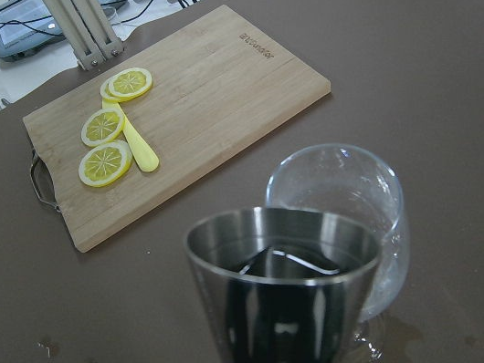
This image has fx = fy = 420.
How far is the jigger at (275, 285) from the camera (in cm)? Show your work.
Actual size ≈ 7.2 cm
Endpoints: (197, 285), (370, 285)
Apparent size = 370 − 197 = 173 px
Depth = focal length × actual size / apparent size = 420 × 7.2 / 173 = 17.5 cm
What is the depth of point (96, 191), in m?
0.461
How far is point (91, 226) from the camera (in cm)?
43.4
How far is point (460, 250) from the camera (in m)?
0.360
